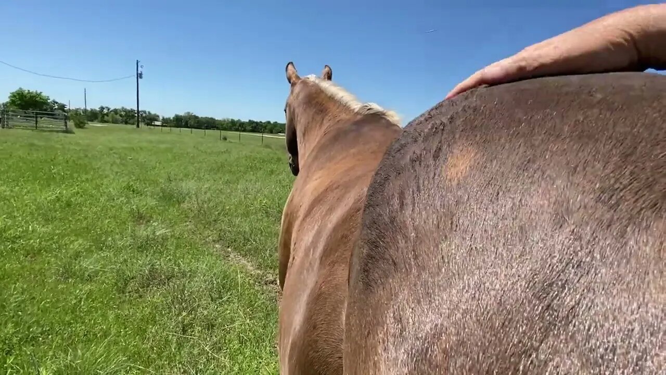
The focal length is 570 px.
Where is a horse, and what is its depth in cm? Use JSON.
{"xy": [323, 214], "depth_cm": 212.3}
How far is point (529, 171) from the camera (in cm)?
127.4
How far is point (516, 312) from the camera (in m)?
1.207
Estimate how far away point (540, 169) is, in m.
1.267
